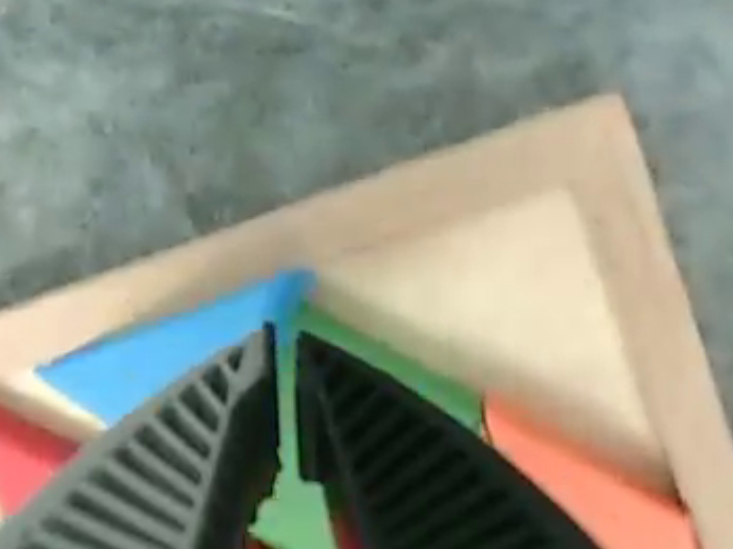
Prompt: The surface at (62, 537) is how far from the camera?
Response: Approximately 9.1 centimetres.

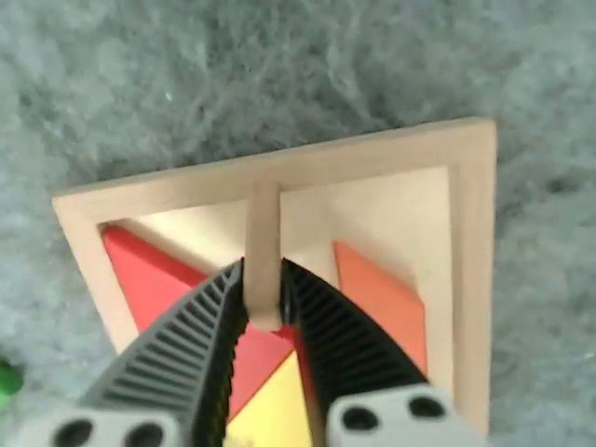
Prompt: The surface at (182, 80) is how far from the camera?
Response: Approximately 11.4 centimetres.

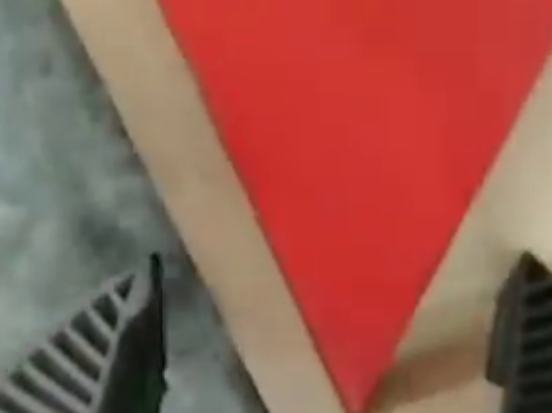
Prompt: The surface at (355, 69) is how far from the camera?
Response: Approximately 11.1 centimetres.

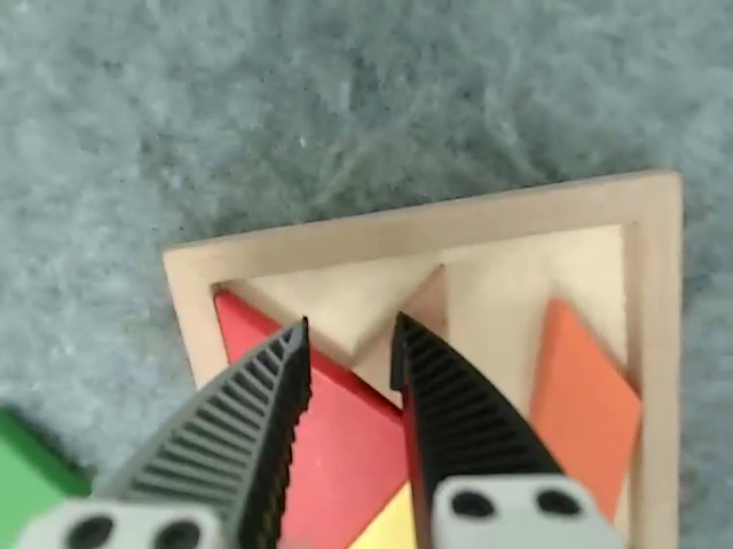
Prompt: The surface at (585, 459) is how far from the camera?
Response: Approximately 13.6 centimetres.

